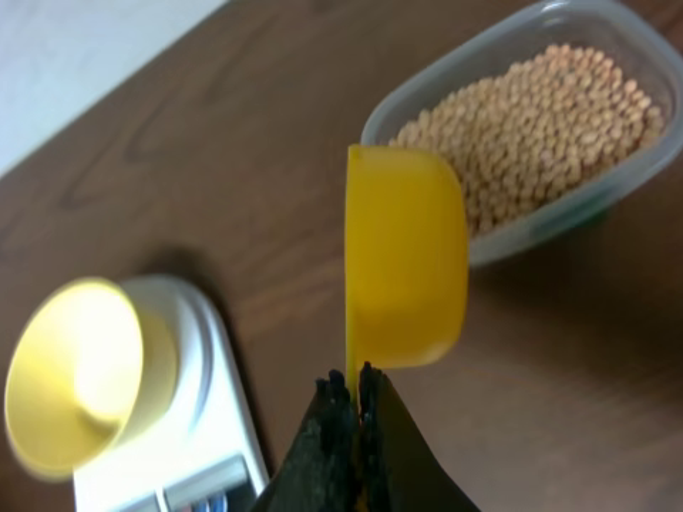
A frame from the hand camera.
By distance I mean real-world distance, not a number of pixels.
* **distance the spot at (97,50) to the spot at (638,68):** 48.4 cm
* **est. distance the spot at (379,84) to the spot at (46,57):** 34.5 cm
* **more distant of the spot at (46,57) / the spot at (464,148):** The spot at (46,57)
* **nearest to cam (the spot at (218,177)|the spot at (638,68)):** The spot at (638,68)
